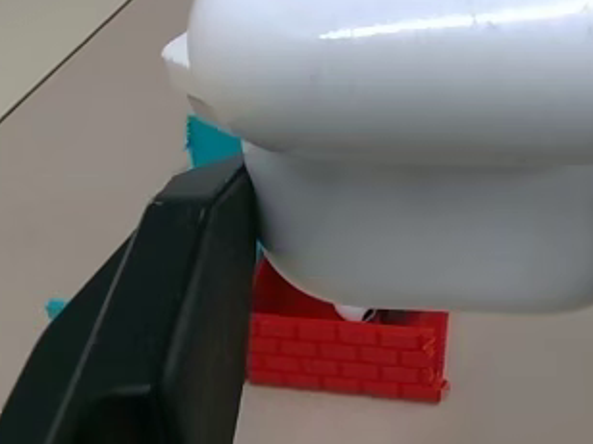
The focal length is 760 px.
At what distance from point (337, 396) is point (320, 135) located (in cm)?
20.0

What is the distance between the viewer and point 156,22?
1.836ft

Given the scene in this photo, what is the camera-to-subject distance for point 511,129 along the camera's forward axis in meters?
0.072

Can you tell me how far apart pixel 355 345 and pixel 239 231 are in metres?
0.172

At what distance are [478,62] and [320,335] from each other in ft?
0.643

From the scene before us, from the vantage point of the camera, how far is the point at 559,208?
0.083 metres

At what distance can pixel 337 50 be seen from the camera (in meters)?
0.073

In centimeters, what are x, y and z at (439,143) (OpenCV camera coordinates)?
(1.4, -0.8, 7.5)

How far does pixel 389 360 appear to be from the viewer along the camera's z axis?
25.7 centimetres

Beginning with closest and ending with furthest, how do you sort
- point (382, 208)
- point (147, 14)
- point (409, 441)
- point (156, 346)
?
point (156, 346)
point (382, 208)
point (409, 441)
point (147, 14)

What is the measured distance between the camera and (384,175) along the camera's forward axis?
86mm

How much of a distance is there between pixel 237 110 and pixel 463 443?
0.192 m

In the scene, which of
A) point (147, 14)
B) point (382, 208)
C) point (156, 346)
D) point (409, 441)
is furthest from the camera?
point (147, 14)

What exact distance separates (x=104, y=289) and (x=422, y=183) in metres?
0.036

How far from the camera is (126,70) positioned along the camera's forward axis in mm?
494

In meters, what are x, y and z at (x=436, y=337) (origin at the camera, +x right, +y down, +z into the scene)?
(0.047, 0.039, 0.257)

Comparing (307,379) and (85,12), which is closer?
(307,379)

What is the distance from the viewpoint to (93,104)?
0.455m

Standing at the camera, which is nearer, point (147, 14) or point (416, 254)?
point (416, 254)

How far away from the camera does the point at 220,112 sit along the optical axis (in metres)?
0.080

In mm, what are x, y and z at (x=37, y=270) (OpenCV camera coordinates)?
(-108, 20, 334)
